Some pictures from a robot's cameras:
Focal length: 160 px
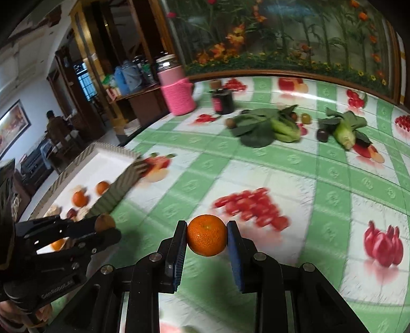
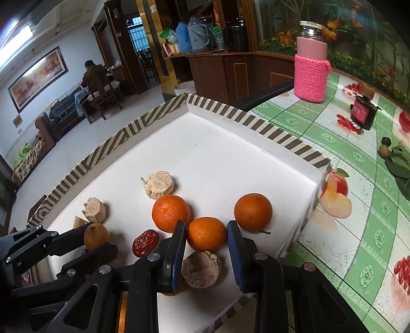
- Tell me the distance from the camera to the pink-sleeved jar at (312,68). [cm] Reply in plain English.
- The camera is 22.9 centimeters from the pink-sleeved jar at (312,68).
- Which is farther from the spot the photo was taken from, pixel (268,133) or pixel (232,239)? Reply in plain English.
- Pixel (268,133) is deeper.
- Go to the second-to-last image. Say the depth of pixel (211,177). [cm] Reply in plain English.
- Depth: 24.0 centimeters.
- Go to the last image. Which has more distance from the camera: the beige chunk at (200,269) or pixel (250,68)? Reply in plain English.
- Pixel (250,68) is deeper.
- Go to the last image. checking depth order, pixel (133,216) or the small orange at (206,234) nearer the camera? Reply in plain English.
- That would be the small orange at (206,234).
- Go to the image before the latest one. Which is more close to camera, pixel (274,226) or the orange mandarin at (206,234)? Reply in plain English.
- Pretty sure it's the orange mandarin at (206,234).
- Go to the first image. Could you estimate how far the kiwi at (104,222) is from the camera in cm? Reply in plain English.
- Roughly 14.3 centimeters.
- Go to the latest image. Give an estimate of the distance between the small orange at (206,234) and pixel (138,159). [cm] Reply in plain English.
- Close to 14.7 centimeters.
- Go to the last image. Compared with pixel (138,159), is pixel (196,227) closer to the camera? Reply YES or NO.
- YES
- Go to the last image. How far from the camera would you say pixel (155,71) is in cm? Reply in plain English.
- Depth: 346.1 centimeters.
